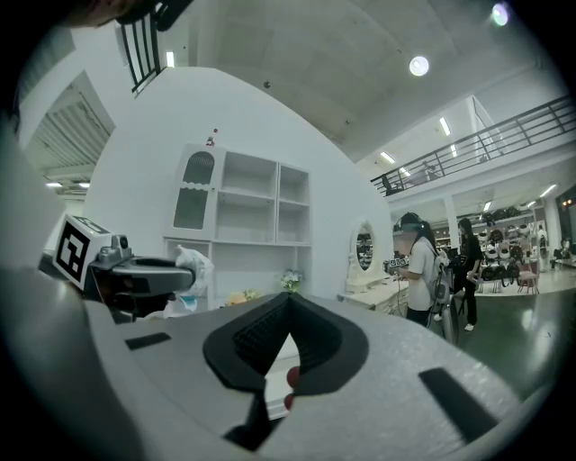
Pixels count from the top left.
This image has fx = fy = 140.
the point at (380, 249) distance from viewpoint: 1.83 m
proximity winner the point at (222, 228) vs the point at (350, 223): the point at (222, 228)
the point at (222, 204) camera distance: 1.01 m
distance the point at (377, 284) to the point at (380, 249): 0.57 m
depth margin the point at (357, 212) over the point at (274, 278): 0.61 m
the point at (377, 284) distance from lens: 1.49 m
